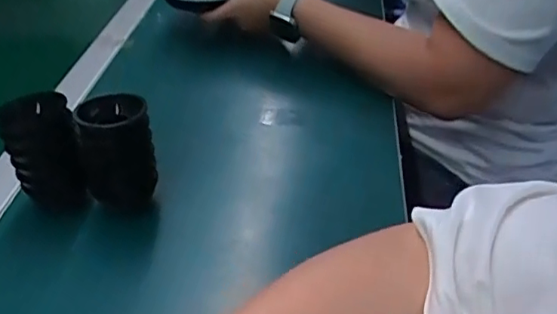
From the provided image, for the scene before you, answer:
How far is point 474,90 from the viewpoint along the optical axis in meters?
0.63

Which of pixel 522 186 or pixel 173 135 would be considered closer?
pixel 522 186

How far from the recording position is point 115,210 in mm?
506

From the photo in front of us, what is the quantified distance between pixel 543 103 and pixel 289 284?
52.0cm

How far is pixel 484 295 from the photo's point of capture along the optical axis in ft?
0.89

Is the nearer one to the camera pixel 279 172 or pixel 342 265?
pixel 342 265

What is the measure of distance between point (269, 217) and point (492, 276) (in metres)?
0.92

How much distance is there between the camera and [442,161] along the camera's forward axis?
0.81 m

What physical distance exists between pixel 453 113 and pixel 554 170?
0.23m

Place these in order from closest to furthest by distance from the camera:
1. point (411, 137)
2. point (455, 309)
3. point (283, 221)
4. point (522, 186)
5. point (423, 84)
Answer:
1. point (455, 309)
2. point (522, 186)
3. point (423, 84)
4. point (411, 137)
5. point (283, 221)

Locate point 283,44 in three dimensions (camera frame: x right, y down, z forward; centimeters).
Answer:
(0.7, -15.7, 80.6)

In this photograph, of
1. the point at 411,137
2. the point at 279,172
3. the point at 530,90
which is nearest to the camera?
the point at 530,90

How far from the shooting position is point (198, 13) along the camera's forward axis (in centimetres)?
80.6

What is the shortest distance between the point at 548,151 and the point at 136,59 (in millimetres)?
640

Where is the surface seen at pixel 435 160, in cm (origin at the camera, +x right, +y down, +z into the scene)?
(22.3, 0.5, 81.7)

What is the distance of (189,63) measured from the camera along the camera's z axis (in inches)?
35.00

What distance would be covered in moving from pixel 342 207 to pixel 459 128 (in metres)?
0.34

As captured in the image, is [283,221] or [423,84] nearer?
[423,84]

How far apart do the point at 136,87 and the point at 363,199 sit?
452mm

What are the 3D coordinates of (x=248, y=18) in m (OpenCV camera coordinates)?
(-0.043, -0.198, 0.827)

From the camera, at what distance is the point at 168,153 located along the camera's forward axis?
110.0 cm

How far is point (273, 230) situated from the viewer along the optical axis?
1211 mm

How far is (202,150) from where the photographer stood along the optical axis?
3.481ft
